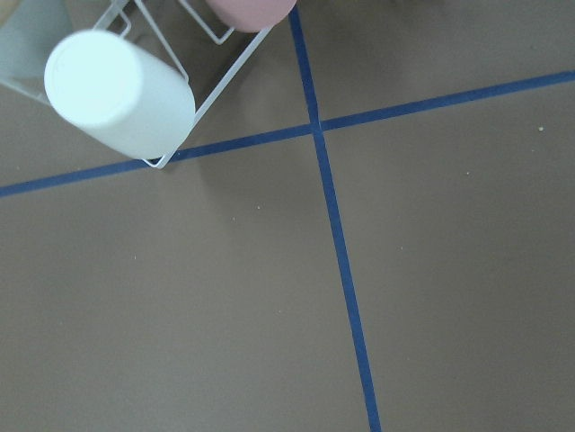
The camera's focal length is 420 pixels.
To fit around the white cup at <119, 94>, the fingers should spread 59 millimetres.
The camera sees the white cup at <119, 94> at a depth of 233 millimetres.
